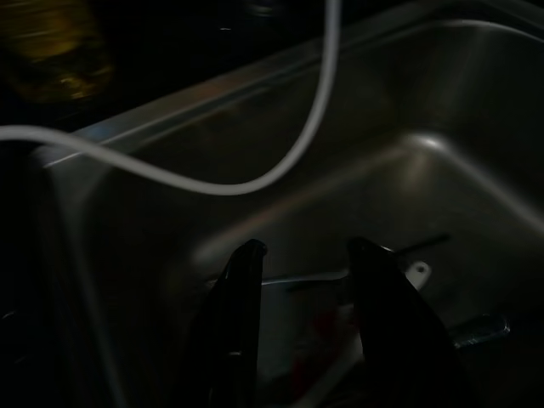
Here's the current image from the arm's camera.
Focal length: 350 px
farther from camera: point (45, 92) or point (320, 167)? Point (320, 167).
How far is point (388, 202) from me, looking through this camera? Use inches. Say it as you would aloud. Nineteen inches.
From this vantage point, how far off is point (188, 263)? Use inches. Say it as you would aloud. Sixteen inches.
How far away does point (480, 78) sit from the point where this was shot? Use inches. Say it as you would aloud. Seventeen inches.
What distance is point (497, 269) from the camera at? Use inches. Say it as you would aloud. Seventeen inches.
